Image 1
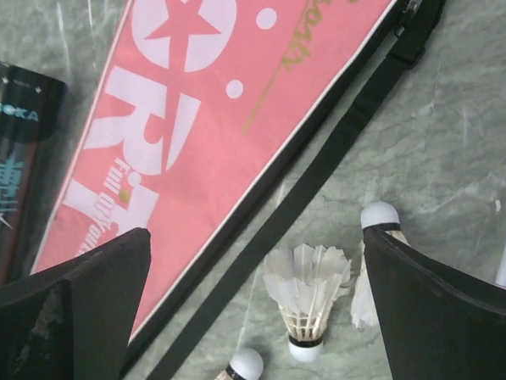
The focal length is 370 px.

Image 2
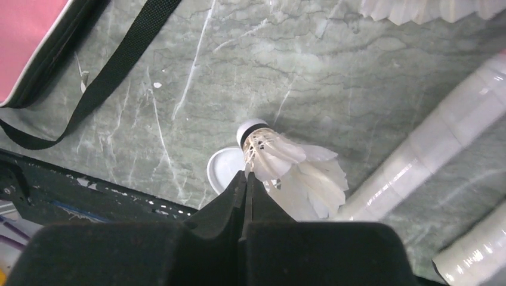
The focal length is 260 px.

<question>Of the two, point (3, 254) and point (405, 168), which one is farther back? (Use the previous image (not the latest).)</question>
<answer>Point (3, 254)</answer>
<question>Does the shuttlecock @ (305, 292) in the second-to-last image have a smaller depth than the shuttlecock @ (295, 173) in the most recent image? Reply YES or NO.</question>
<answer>NO</answer>
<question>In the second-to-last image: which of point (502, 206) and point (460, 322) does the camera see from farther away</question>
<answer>Point (502, 206)</answer>
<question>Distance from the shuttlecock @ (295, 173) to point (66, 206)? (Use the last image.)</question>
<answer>About 36.0 cm</answer>
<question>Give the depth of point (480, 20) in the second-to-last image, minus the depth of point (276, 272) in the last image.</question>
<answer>22.5 cm</answer>
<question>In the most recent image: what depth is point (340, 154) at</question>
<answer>About 20.0 cm</answer>
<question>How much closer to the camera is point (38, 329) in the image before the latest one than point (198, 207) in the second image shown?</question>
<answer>20.0 cm</answer>
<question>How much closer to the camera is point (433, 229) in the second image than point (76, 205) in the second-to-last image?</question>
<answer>15.7 cm</answer>
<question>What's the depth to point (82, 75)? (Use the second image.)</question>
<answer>About 24.2 cm</answer>
